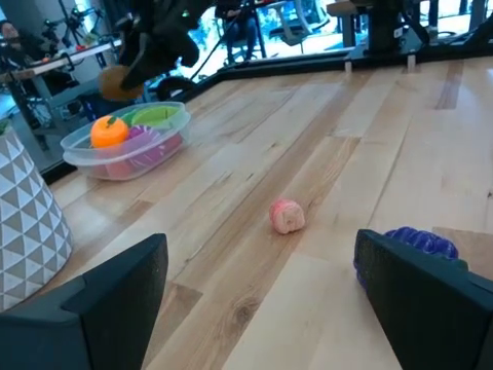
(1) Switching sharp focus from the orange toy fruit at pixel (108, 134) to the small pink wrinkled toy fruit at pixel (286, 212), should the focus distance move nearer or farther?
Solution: nearer
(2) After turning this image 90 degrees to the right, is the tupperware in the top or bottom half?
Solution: top
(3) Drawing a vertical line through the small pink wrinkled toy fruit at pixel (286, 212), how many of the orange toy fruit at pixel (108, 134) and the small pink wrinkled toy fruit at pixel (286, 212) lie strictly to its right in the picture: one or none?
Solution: none
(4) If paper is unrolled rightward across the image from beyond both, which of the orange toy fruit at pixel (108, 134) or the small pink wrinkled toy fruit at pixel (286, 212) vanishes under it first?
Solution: the orange toy fruit
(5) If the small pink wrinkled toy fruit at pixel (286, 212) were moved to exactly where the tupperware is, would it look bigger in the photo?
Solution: no
